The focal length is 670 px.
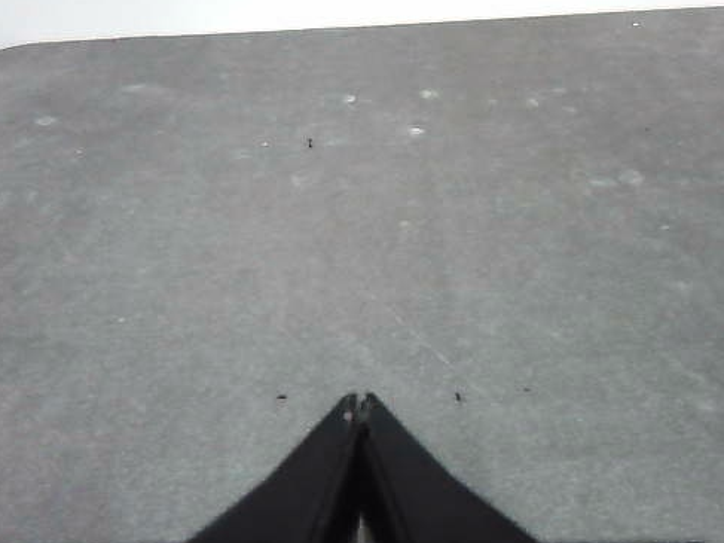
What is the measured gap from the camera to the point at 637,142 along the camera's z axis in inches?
18.20

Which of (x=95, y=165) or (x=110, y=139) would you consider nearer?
(x=95, y=165)

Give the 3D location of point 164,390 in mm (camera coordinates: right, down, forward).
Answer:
(-85, 51, 290)

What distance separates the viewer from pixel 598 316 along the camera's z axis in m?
0.315

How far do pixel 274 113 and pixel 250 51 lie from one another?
0.163 metres

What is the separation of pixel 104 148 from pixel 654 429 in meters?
0.407

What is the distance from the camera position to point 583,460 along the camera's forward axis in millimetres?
250

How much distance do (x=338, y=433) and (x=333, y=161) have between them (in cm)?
36.4

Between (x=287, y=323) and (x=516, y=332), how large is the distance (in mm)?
107

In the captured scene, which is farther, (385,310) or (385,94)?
(385,94)

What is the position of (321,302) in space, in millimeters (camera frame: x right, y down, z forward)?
(-20, 16, 333)

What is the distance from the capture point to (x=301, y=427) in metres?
0.269

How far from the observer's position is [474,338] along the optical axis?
1.006ft

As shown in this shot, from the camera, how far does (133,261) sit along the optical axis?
37.1 centimetres

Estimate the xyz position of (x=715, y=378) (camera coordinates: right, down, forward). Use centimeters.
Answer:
(14.6, 4.4, 28.1)

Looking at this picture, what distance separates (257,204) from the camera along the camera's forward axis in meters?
0.416

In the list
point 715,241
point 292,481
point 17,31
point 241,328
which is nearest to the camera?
point 292,481

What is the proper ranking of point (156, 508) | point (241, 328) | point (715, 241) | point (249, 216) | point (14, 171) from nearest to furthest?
point (156, 508)
point (241, 328)
point (715, 241)
point (249, 216)
point (14, 171)

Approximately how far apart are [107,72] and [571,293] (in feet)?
1.617

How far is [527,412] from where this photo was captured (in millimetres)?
270

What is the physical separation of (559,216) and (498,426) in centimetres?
16.6

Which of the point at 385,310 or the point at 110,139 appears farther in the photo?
the point at 110,139

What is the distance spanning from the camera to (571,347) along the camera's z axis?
0.981ft
